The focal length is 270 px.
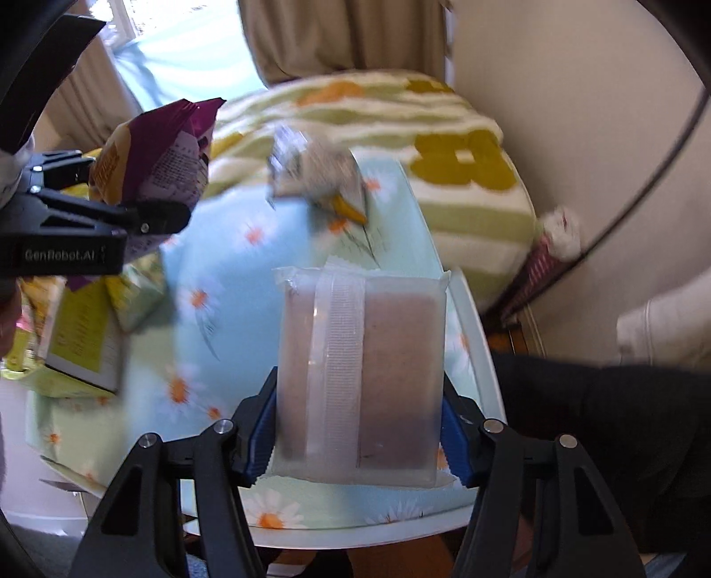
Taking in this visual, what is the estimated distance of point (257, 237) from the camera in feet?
0.98

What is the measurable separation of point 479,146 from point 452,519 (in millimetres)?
760

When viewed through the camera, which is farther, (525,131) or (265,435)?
(525,131)

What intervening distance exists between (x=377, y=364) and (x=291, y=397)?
0.03 m

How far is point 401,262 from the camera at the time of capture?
0.27m

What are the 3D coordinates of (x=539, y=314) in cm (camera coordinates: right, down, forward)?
(67.3, 4.4, 84.1)

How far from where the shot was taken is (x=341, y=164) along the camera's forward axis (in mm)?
250

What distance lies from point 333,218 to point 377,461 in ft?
0.87

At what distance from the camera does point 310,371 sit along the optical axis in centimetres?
9.4

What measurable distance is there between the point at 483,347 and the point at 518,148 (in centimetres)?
93.3

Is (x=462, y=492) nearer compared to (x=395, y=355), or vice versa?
(x=395, y=355)

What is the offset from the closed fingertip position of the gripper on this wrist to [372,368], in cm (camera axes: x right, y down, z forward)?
(0.4, -1.3, -3.5)

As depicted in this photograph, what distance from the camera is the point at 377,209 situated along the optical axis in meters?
0.30

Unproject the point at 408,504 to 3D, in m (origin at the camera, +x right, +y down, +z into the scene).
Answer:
(0.041, 0.159, 0.169)

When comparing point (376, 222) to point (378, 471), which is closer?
point (378, 471)

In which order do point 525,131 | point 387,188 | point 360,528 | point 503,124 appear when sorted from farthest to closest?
point 503,124 → point 525,131 → point 387,188 → point 360,528

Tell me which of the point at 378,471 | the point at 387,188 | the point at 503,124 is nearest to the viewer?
the point at 378,471

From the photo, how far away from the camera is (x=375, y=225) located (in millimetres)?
289

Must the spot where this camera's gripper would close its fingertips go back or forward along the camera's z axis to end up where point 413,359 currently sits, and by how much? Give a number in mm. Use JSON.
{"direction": "back", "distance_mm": 33}

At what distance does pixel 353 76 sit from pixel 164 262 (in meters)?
1.01

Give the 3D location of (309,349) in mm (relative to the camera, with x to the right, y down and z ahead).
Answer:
(-17, 17, 97)

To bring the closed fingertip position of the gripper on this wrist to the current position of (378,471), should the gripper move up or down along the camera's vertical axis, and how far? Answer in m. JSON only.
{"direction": "down", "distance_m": 0.025}

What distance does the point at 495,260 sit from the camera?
535mm

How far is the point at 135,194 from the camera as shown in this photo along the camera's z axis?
3.86 inches

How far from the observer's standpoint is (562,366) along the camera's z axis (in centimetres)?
22.1

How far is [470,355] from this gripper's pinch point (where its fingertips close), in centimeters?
12.7

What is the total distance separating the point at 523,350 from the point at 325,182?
1011 millimetres
